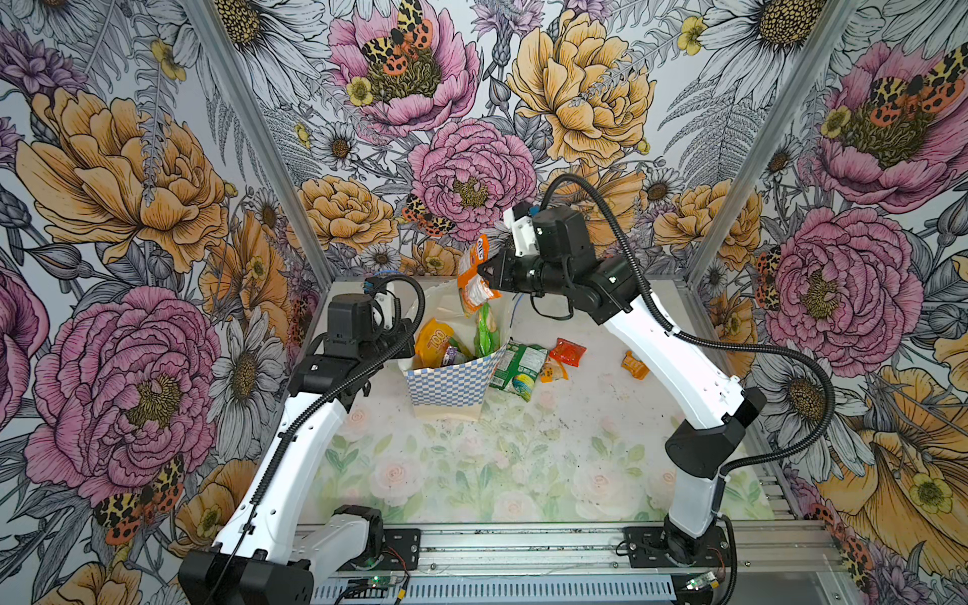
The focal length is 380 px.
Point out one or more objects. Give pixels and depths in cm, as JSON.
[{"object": "small orange white candy packet", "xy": [553, 370], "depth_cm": 99.1}, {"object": "red snack packet", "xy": [568, 353], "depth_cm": 101.2}, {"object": "green white snack packet", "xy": [517, 367], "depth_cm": 98.5}]
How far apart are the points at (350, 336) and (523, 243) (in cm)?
29.6
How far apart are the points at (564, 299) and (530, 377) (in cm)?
32.9
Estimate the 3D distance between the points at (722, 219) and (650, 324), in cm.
80.3
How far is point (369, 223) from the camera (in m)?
1.102
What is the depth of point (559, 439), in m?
0.901
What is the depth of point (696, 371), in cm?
47.3
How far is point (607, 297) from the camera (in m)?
0.476
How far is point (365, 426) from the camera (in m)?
0.928
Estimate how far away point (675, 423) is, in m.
0.929
